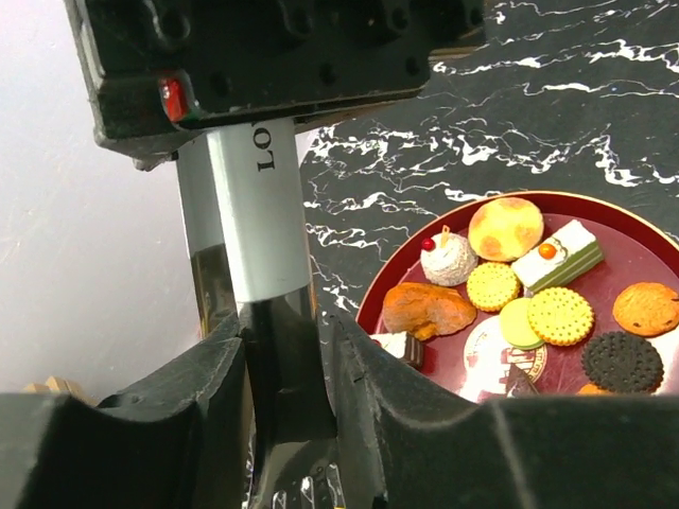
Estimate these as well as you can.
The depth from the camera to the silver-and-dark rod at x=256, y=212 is four inches.
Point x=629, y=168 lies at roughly seventeen inches from the camera.
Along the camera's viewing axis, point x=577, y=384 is fifteen inches out.
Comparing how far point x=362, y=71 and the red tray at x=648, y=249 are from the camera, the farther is the red tray at x=648, y=249.
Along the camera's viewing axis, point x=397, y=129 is twenty-five inches out.
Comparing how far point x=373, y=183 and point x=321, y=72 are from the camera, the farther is point x=373, y=183.
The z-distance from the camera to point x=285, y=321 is four inches.
